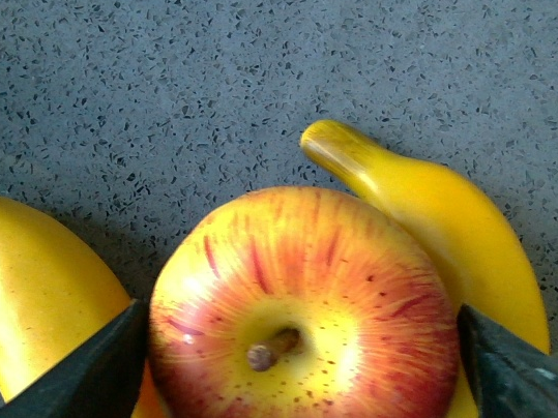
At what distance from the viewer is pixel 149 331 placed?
9.0 cm

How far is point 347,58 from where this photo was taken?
164 mm

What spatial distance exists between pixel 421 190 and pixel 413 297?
2.21 inches

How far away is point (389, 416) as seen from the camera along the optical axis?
7.6cm

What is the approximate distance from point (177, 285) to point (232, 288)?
0.53 inches

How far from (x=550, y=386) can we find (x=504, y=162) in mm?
113

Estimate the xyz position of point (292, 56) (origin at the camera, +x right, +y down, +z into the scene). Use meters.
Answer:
(0.005, -0.058, 0.161)

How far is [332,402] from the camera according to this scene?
0.078 metres

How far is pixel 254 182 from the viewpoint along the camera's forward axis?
0.151 metres

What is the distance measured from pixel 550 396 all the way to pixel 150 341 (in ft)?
0.251

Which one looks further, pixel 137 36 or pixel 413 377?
pixel 137 36

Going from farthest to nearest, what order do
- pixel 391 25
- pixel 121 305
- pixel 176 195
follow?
pixel 391 25 > pixel 176 195 > pixel 121 305

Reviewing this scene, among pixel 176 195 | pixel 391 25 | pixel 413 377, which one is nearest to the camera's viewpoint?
pixel 413 377

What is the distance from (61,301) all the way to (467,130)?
15.3cm

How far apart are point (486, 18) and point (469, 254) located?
109 mm

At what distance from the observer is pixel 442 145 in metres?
0.163

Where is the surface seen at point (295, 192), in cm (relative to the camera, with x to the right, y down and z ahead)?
(0.3, -0.3, 9.0)

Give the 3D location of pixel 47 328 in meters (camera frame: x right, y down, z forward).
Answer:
(-0.057, 0.030, 0.098)

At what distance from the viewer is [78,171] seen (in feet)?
0.471

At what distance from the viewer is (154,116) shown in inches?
5.94

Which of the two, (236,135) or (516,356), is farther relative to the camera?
(236,135)

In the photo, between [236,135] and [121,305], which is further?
[236,135]

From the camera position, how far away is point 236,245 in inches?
3.26
